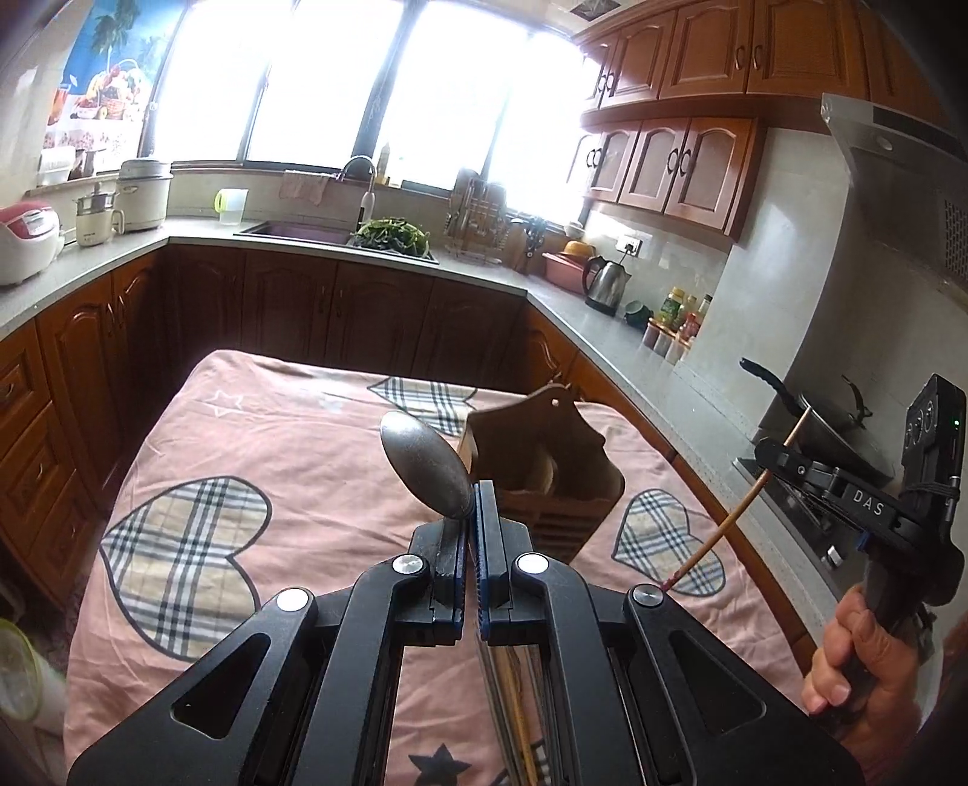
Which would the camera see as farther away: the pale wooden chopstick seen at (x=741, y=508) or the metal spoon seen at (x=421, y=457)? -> The pale wooden chopstick sits farther back.
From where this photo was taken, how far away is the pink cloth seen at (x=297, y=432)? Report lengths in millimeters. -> About 435 millimeters from the camera.
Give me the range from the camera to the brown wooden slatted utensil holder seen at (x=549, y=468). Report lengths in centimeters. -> Its depth is about 30.0 centimeters.
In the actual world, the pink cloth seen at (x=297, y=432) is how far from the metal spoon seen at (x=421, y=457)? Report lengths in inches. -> roughly 15.6 inches
